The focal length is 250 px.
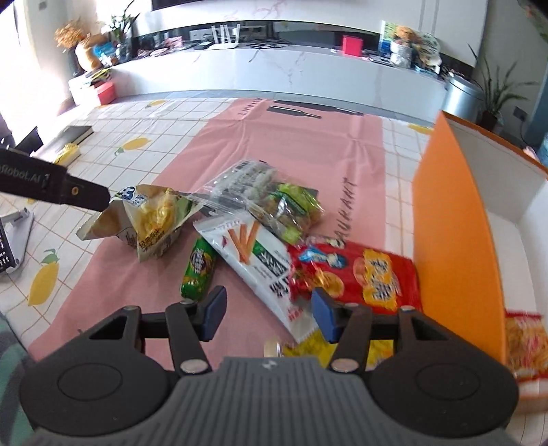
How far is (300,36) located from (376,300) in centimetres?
186.4

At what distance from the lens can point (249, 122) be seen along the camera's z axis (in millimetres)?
400

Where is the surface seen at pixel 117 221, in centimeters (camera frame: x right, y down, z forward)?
(-14.6, -0.9, 21.4)

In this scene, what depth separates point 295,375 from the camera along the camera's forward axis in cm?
5.1

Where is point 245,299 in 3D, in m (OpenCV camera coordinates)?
(-0.021, 0.056, 0.209)

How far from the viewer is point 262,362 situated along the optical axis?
57 mm

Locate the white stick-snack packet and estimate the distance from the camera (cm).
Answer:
(260,254), 21.9 cm

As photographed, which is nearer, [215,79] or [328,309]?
[328,309]

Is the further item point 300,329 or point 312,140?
point 312,140

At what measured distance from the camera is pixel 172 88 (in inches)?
62.31

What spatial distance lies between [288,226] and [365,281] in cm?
8.2

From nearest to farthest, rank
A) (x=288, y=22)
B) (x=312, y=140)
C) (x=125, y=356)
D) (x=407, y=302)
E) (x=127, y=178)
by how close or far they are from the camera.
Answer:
(x=125, y=356) < (x=407, y=302) < (x=127, y=178) < (x=312, y=140) < (x=288, y=22)

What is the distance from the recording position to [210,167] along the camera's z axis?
1.075 ft

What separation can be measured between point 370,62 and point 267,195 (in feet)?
4.84

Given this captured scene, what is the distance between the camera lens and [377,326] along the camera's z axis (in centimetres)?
8.0

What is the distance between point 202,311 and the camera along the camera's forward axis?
100mm

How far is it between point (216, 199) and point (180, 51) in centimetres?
180.4

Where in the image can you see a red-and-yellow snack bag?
(524,347)

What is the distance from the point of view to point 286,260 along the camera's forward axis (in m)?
0.22

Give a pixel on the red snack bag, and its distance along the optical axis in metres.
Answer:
(363, 274), 0.193 metres
